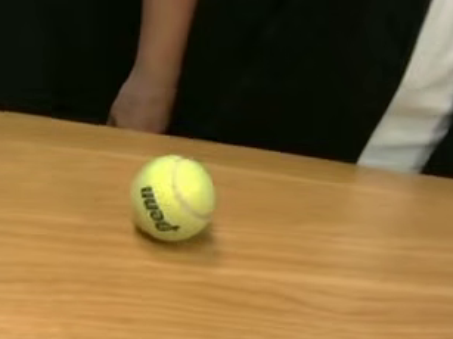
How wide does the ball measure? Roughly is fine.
approximately 6 centimetres
